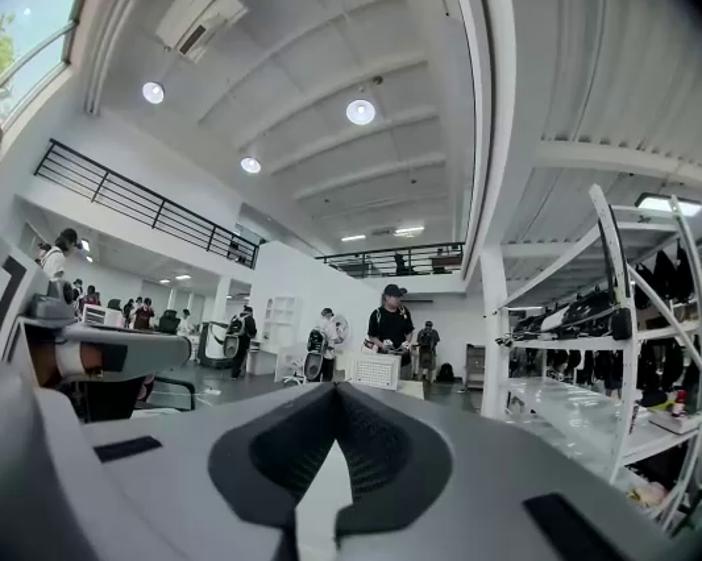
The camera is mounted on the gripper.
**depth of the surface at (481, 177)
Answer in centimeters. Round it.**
approx. 162 cm

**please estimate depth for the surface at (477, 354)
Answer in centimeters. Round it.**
approx. 469 cm

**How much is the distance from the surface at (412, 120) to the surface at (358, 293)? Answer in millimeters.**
approx. 3900 mm

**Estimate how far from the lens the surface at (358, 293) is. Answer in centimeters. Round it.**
approx. 401 cm

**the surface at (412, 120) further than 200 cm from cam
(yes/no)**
yes

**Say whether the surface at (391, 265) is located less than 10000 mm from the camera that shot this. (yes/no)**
yes

